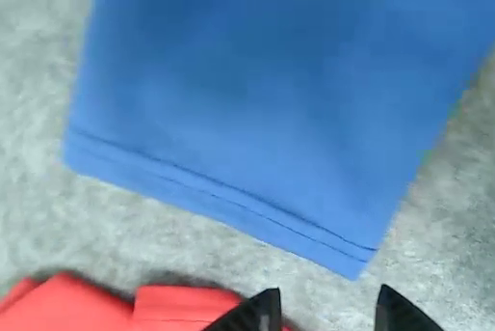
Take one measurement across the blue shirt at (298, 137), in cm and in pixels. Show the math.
Real size ≈ 16.9 cm
Opposite edges: (65, 137), (436, 137)
Apparent size = 436 − 65 = 371 px
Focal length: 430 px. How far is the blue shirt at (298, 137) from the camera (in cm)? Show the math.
Depth = focal length × real size ÷ apparent size = 430 × 16.9 ÷ 371 = 19.6 cm
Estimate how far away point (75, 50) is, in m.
0.188
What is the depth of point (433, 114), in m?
0.190
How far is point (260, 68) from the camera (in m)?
0.183
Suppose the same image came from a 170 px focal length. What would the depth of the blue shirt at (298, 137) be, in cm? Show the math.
Depth = focal length × real size ÷ apparent size = 170 × 16.9 ÷ 371 = 7.7 cm
